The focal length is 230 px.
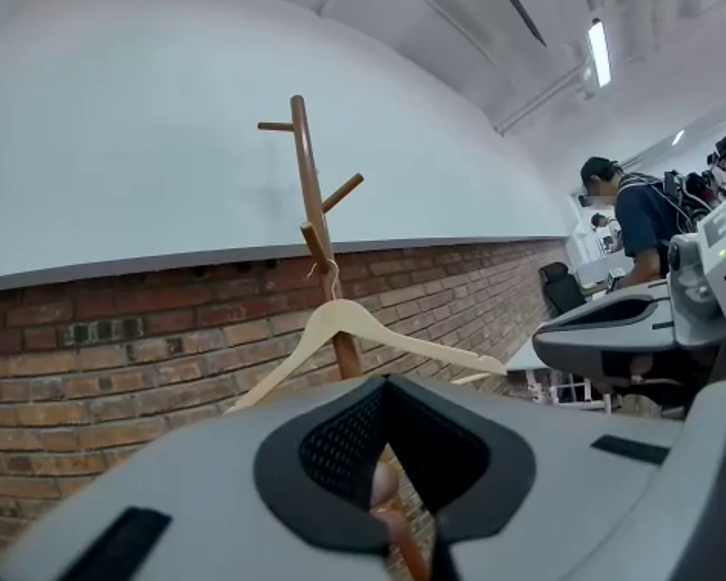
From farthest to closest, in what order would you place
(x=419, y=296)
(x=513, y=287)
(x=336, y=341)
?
(x=513, y=287) > (x=419, y=296) > (x=336, y=341)

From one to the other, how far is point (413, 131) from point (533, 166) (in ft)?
10.02

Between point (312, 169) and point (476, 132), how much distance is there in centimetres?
195.3

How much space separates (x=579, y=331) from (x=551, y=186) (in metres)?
4.44

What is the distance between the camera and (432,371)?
810 millimetres

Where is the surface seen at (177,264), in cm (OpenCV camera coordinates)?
(-40.4, -4.8, 43.2)

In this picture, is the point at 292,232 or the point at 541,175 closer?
the point at 292,232

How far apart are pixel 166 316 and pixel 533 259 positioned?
2.40m

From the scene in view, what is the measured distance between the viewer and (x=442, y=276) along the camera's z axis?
3.276 ft

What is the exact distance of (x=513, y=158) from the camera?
204.4cm

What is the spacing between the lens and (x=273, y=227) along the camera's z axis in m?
0.51

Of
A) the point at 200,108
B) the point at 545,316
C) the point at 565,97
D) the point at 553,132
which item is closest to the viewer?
the point at 200,108

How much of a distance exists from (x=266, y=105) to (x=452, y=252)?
998 mm

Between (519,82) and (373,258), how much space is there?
9.469ft

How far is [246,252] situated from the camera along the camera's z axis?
1.630ft

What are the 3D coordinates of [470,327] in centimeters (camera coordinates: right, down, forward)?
(48.9, 17.6, 99.6)

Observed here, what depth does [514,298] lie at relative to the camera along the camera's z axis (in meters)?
1.33

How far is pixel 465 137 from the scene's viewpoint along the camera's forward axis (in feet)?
4.53

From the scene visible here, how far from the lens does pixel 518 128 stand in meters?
2.24

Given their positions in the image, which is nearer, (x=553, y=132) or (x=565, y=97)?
(x=565, y=97)

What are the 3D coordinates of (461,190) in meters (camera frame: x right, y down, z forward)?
(0.507, -0.514, 1.066)

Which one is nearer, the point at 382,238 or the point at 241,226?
the point at 241,226

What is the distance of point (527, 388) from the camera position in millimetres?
918
